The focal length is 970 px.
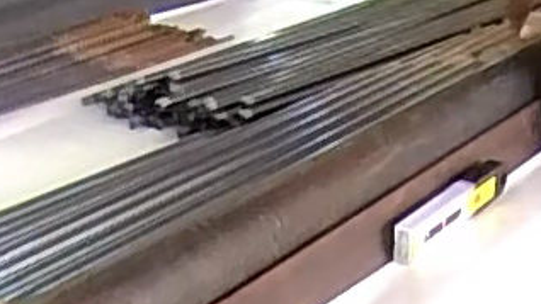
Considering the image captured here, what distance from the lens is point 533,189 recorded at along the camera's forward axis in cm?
68.4

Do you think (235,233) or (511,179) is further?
(511,179)

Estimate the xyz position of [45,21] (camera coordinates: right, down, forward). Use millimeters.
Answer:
(-265, -154, 1137)

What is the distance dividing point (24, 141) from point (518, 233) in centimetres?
49.6

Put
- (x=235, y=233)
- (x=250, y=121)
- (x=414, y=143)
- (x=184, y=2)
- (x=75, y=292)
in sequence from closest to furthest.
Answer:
(x=75, y=292) → (x=235, y=233) → (x=414, y=143) → (x=250, y=121) → (x=184, y=2)

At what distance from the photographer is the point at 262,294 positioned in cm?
50.5

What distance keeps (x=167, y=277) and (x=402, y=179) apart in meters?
0.194

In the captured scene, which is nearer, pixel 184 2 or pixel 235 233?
pixel 235 233

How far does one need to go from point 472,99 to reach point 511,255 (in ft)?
0.411

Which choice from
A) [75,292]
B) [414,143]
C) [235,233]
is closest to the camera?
[75,292]

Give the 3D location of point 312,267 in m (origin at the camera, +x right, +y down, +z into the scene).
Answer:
(0.023, 0.064, 0.532)

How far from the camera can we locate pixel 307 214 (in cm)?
53.9

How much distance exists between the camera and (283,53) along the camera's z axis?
3.249 feet

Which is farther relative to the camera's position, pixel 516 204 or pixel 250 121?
pixel 250 121

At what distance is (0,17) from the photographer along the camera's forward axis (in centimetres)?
112.9

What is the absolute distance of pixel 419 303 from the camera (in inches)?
21.66

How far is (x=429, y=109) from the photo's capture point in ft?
2.163

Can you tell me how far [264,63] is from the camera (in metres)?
0.947

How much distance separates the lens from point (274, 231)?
0.523 metres

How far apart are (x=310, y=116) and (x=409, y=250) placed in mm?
285

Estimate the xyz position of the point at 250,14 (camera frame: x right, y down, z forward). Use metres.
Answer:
(-0.027, -0.188, 1.340)

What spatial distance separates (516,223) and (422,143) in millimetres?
84

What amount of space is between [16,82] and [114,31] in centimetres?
15.3
